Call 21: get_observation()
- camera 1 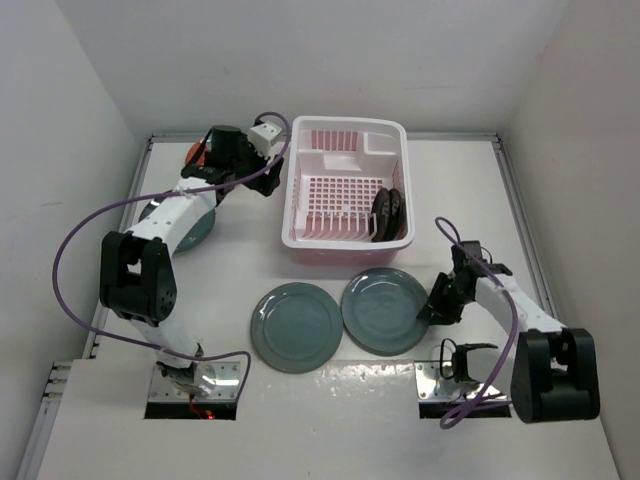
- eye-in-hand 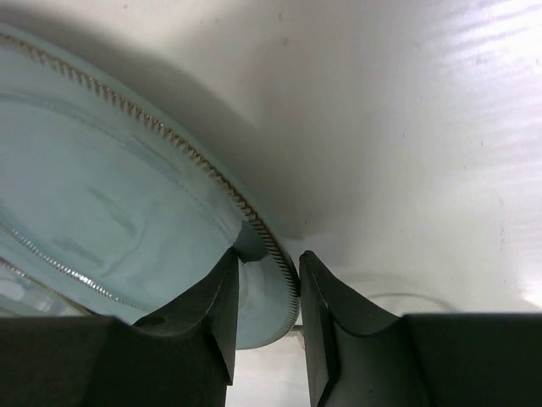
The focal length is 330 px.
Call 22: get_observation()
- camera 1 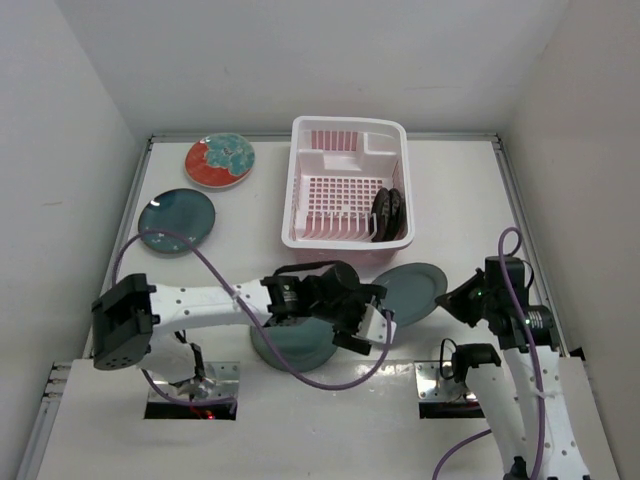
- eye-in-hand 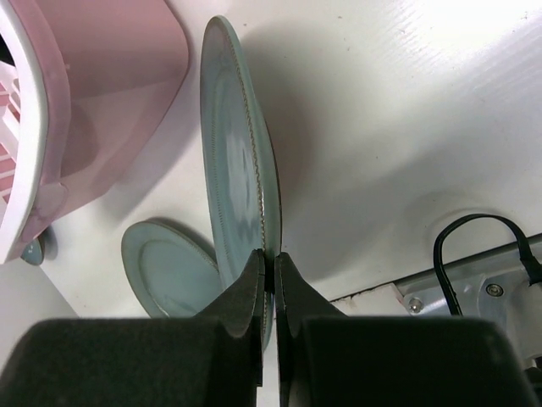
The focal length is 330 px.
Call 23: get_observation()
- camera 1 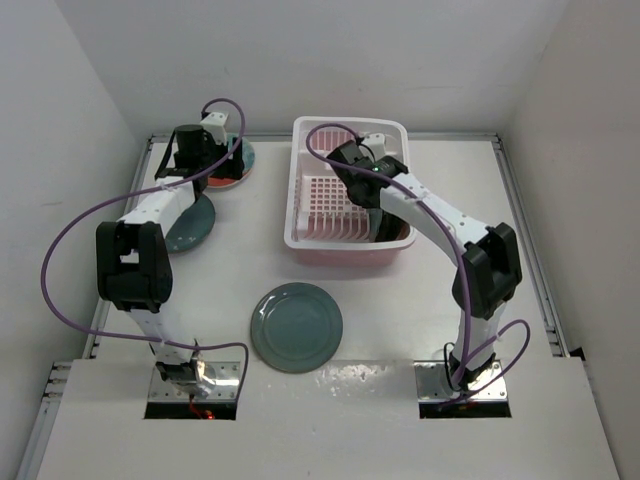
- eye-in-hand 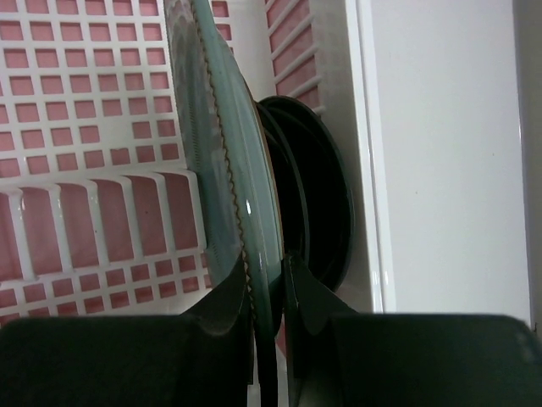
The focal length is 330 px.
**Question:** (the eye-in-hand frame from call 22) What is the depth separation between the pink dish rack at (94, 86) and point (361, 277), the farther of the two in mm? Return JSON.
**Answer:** {"result_mm": 87}

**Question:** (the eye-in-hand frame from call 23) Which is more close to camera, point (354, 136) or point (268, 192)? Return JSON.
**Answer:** {"result": "point (268, 192)"}

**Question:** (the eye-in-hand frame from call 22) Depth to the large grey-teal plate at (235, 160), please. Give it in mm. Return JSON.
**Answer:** {"result_mm": 253}

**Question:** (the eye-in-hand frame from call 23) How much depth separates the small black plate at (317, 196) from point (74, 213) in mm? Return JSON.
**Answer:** {"result_mm": 31}

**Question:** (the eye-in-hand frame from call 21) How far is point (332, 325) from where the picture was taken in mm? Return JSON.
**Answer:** {"result_mm": 71}

